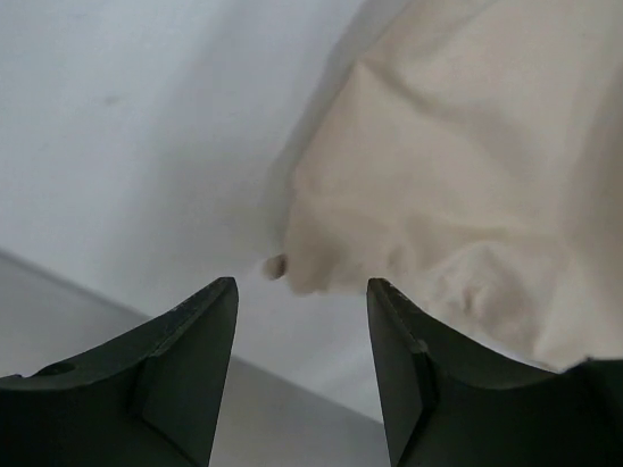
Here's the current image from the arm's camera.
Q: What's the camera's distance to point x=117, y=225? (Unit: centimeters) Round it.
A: approximately 20 cm
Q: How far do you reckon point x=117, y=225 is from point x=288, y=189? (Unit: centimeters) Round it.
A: approximately 8 cm
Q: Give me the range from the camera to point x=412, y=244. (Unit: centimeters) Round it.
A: approximately 20 cm
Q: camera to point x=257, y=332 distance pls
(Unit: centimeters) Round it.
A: approximately 24 cm
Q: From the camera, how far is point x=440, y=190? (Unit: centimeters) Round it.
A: approximately 18 cm
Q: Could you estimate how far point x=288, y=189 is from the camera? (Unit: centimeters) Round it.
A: approximately 18 cm
